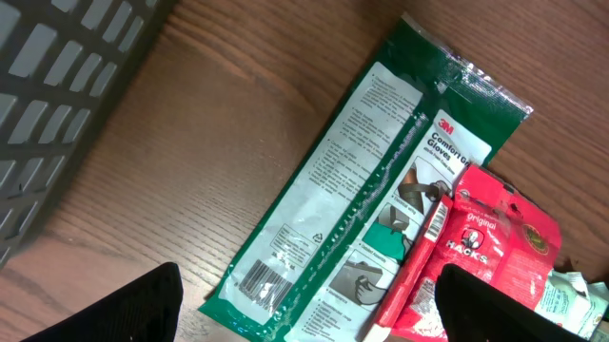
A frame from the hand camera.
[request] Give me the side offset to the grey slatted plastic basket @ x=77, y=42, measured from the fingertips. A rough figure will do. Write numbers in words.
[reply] Left by twelve centimetres.
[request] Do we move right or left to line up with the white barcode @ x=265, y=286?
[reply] Left.
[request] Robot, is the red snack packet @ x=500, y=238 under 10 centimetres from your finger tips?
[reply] No.
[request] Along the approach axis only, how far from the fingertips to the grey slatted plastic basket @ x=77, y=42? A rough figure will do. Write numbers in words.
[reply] Ten centimetres.
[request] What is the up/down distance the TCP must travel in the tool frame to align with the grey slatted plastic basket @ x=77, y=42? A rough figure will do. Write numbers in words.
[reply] Up by six centimetres.
